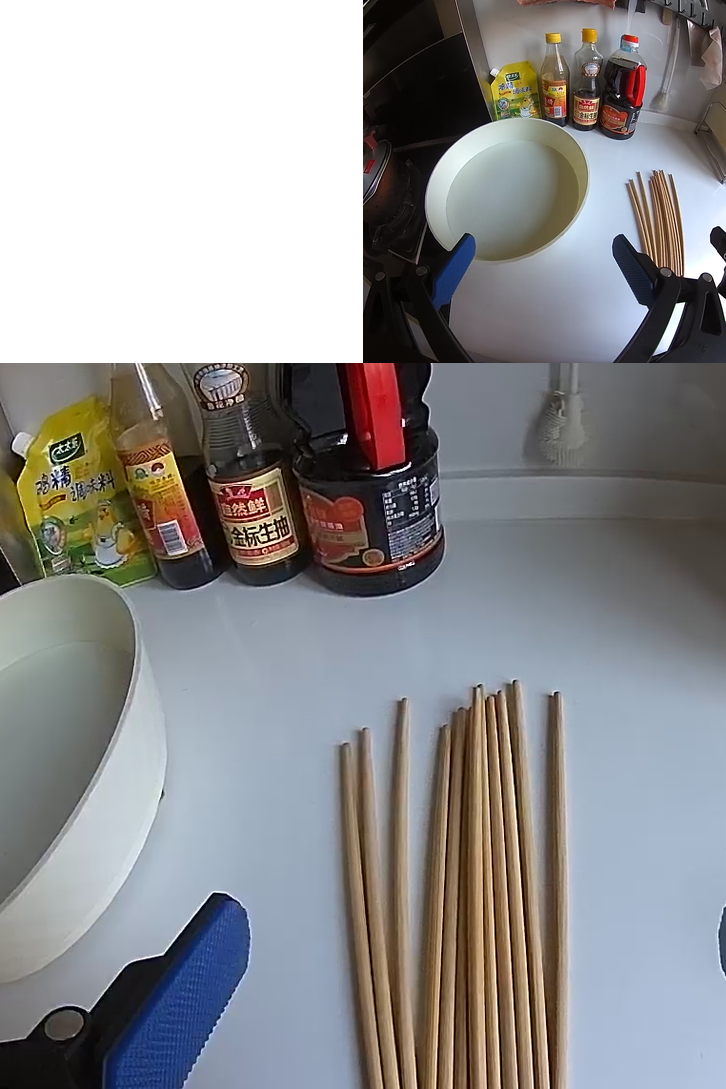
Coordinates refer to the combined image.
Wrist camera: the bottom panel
**Of the surface at <364, 877> and the yellow seasoning pouch at <82, 503>, is the latter farther from the camera?**
Yes

**How far into the scene is the surface at <372, 1013>, counting from the camera? Tell me briefly.**
Roughly 24.6 cm from the viewpoint.

**How far does the surface at <658, 950> lie from the point of view of this shot? Tell me briefly.**
23.7 cm from the camera.

**Checking: how far is the yellow seasoning pouch at <82, 503> from the surface at <498, 565>? Tell me briefly.**
Roughly 37.3 cm in a straight line.

**How far back from the lens is the surface at <537, 771>? Answer in a sentence.**
The surface at <537, 771> sits about 31.3 cm away.

**Give the range difference of the surface at <498, 565> relative to the surface at <429, 822>. Tell me briefly.**
About 12.3 cm further away.

**What distance separates the surface at <208, 557> from the camera? Tell me briefly.**
Maybe 46.2 cm.

